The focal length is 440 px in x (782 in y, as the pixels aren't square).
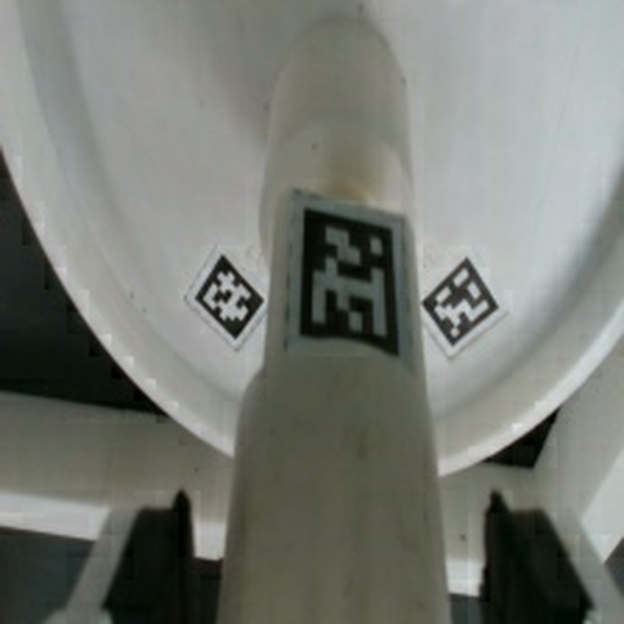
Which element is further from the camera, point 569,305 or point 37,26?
point 569,305

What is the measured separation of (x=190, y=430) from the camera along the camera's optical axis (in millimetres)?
194

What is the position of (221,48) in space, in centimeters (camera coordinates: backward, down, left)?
(-13.0, -4.3, 2.8)

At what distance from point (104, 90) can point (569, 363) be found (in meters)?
0.168

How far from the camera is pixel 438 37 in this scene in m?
0.124

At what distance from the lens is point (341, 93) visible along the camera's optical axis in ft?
0.365

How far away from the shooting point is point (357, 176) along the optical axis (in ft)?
0.352

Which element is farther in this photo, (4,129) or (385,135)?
(4,129)

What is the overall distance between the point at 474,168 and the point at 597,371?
73 millimetres

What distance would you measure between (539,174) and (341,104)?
0.237 ft

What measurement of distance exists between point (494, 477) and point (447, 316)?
0.066 m

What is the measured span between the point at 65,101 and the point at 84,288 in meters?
0.039

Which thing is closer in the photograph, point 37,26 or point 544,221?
point 37,26

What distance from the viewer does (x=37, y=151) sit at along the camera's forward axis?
0.140 metres

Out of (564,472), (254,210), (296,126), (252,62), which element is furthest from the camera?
(564,472)

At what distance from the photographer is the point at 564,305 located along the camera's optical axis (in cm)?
16.3

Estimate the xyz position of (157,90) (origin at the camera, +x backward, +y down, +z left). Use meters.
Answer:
(-0.137, -0.038, 0.049)

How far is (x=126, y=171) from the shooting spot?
0.151 m

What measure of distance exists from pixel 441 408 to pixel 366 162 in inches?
4.27

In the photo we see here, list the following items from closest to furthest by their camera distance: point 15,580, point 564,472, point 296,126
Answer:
1. point 296,126
2. point 564,472
3. point 15,580

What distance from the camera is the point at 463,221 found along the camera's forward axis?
15.1 cm

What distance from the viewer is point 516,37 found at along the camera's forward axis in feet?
0.401

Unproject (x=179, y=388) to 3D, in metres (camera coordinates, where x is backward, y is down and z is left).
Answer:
(-0.188, 0.020, 0.058)
